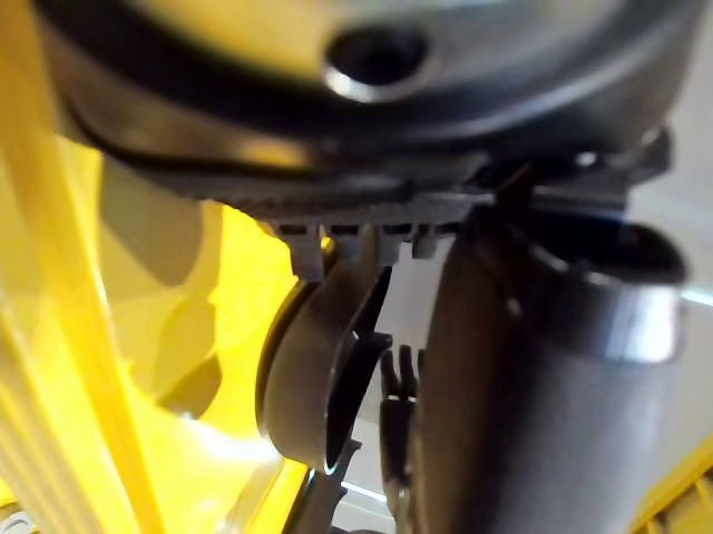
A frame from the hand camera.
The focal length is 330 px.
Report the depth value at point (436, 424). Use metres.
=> about 0.068 m
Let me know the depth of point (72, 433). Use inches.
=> about 3.6 in
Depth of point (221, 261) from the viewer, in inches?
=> about 5.0 in
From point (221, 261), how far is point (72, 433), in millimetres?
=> about 66 mm
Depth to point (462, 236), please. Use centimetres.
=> about 6.3 cm
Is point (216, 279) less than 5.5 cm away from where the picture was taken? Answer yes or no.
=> no
